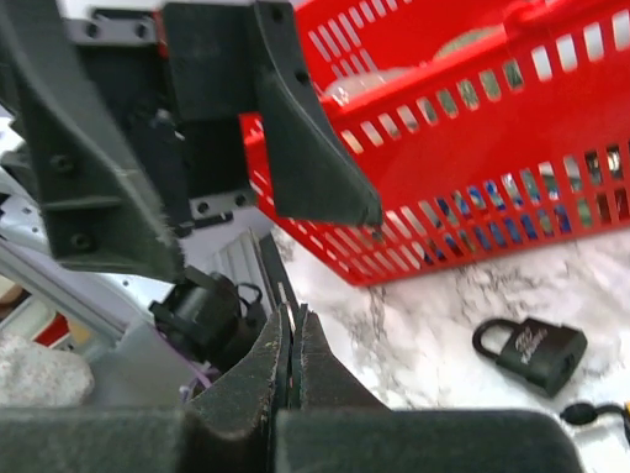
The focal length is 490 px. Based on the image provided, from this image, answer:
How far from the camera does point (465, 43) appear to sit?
0.48 metres

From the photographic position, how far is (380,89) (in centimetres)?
34.9

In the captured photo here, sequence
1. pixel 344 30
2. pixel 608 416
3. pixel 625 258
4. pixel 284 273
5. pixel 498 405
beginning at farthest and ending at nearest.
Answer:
pixel 284 273, pixel 344 30, pixel 625 258, pixel 498 405, pixel 608 416

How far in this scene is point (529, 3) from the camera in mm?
286

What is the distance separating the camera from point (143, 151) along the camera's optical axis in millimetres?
207

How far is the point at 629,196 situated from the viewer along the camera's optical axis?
1.290 ft

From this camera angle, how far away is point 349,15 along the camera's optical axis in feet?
2.01

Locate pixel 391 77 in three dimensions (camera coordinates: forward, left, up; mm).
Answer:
(556, -86, 179)

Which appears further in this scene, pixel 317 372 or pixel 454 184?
pixel 454 184

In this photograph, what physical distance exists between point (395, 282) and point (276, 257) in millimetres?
235

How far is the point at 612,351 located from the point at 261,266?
1.595ft

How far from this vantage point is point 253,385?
8.9 cm

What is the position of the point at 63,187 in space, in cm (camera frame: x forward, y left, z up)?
(17.7, 9.2, 1.8)

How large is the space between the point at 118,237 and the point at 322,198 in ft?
0.28

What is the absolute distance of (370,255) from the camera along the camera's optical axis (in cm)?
51.0

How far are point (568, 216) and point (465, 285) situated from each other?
0.12 m

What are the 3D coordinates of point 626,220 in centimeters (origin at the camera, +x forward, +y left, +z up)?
(41.4, -26.9, 1.4)

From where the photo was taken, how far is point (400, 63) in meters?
0.63

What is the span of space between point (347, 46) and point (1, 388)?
655 mm

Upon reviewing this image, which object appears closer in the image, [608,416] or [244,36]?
[244,36]

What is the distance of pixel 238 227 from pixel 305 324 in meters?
0.71

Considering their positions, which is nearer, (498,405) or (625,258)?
(498,405)

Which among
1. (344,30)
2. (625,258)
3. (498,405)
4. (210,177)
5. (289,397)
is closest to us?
(289,397)
